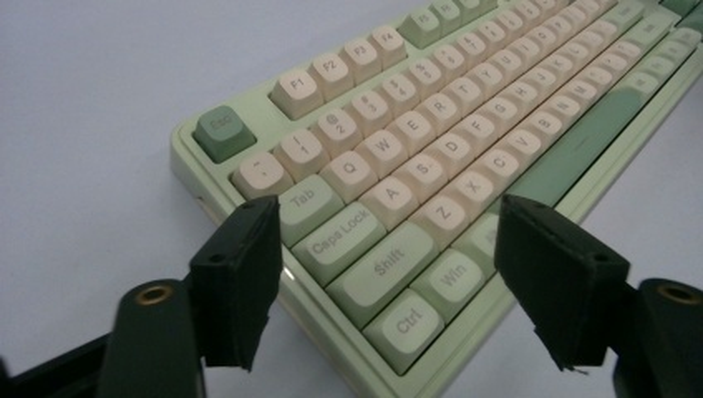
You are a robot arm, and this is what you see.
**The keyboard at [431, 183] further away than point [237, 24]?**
No.

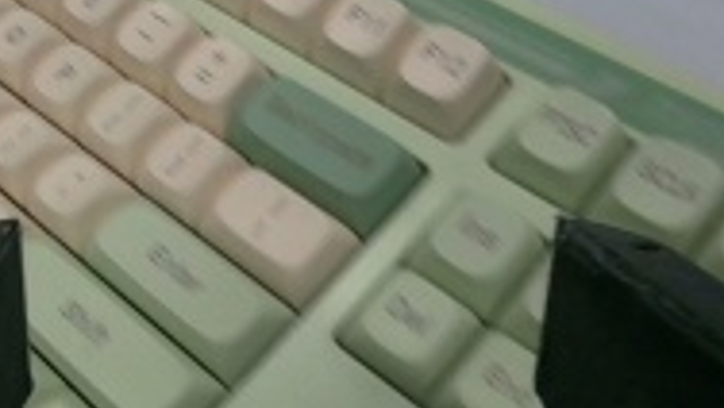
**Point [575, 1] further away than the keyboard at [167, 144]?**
Yes.

